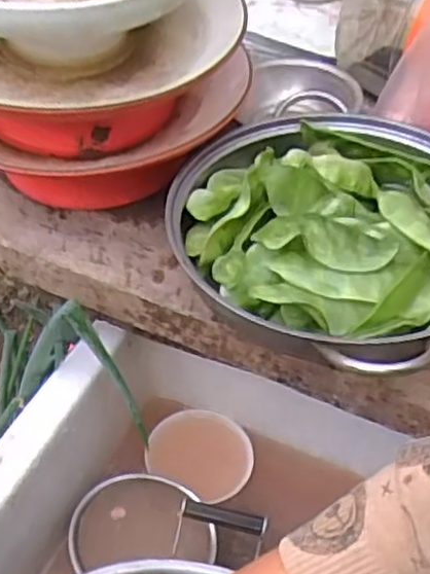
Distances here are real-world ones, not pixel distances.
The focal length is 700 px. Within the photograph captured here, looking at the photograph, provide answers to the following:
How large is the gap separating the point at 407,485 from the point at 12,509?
1.072 feet

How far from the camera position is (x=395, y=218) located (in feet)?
1.839

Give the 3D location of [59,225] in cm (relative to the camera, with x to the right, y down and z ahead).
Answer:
(-14.2, -5.4, 63.7)

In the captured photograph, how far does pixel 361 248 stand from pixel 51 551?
0.392 m

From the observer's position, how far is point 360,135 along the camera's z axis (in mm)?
659

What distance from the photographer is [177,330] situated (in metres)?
0.582

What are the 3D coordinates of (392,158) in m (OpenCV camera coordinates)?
(0.151, -0.107, 0.640)

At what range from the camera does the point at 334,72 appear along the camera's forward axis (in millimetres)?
768

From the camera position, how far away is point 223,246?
57.2 cm

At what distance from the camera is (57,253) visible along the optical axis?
1.997 ft

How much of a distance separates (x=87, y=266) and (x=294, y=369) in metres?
0.196

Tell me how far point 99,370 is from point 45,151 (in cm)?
19.4

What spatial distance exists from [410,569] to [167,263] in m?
0.333

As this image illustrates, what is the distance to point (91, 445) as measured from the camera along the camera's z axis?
653 mm

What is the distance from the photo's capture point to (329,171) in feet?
1.974

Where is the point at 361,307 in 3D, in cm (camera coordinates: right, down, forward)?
(10.7, 1.7, 53.0)

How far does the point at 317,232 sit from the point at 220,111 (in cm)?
18.7

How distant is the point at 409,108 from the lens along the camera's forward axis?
0.655 metres
